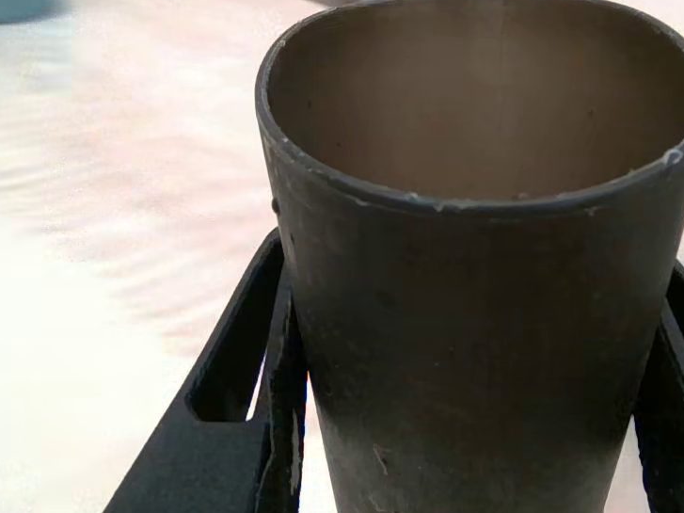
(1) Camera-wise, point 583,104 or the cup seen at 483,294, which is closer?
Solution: cup seen at 483,294
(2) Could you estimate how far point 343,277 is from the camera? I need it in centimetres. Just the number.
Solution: 7.7
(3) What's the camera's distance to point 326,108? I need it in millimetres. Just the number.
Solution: 111
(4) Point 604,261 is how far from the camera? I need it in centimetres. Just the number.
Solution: 6.8
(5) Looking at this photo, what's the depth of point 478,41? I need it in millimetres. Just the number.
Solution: 117
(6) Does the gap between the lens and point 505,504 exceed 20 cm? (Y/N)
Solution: N
